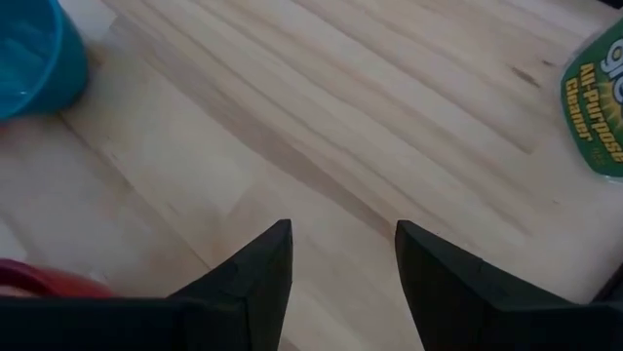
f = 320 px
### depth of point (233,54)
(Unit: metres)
0.331 m

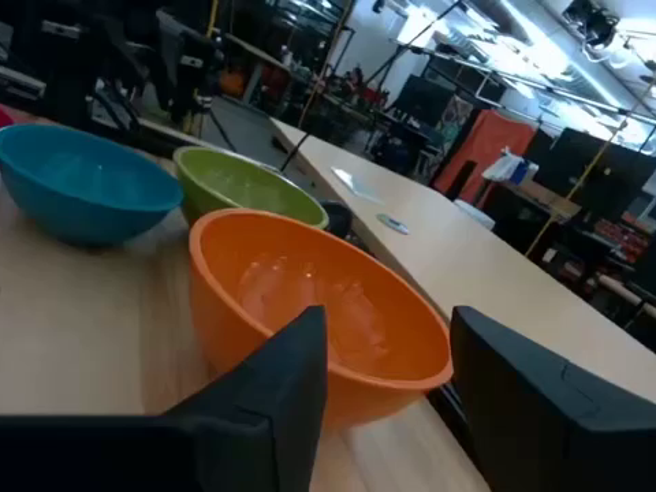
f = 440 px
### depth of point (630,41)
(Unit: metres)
4.375 m

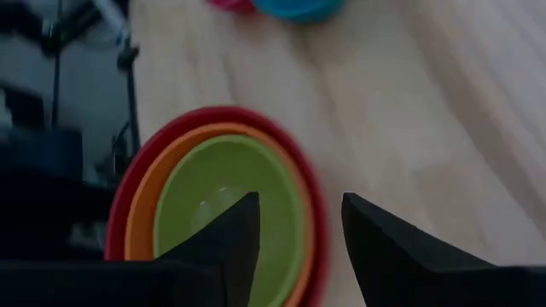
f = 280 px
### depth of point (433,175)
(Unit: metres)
0.286 m

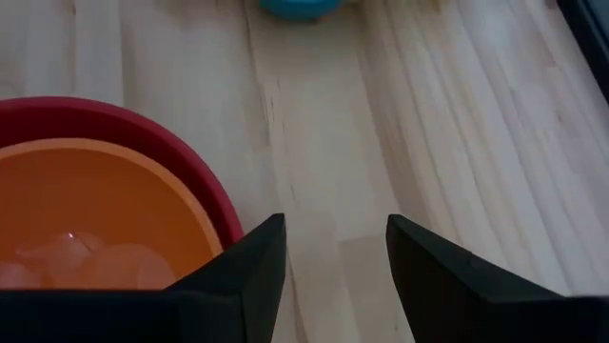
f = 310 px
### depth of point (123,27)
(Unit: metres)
0.338 m

